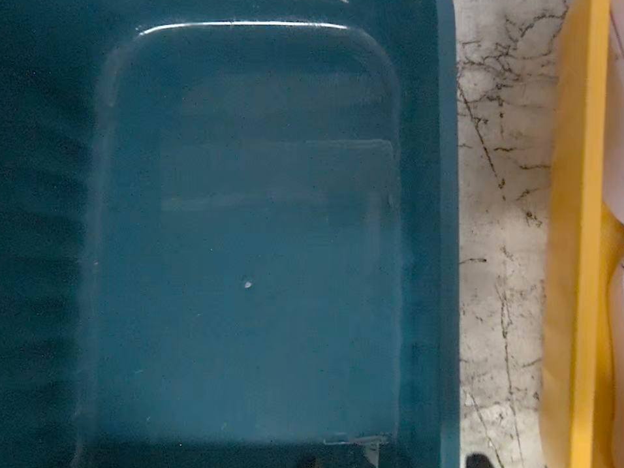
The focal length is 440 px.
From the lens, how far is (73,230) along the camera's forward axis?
20.7 centimetres

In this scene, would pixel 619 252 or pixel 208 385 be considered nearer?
pixel 619 252

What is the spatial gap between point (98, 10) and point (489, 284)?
0.196m

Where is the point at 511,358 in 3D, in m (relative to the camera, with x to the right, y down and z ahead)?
(0.085, 0.049, 0.173)

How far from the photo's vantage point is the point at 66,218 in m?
0.204

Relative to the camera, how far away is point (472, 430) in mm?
173

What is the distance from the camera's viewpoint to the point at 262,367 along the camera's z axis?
0.636 feet

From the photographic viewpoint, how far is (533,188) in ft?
0.590

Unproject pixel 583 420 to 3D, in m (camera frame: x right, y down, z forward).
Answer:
(0.076, 0.049, 0.110)

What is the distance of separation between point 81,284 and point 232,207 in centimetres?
6.9

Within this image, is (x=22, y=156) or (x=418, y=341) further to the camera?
(x=22, y=156)

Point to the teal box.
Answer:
[428, 161]

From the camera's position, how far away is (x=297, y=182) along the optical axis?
0.200 metres

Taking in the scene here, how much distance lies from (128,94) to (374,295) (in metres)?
0.138

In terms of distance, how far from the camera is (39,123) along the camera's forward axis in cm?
19.6

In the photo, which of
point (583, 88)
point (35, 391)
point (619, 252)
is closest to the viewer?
point (583, 88)

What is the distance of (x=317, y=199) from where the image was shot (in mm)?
198

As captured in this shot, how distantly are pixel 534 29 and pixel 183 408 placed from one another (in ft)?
0.729
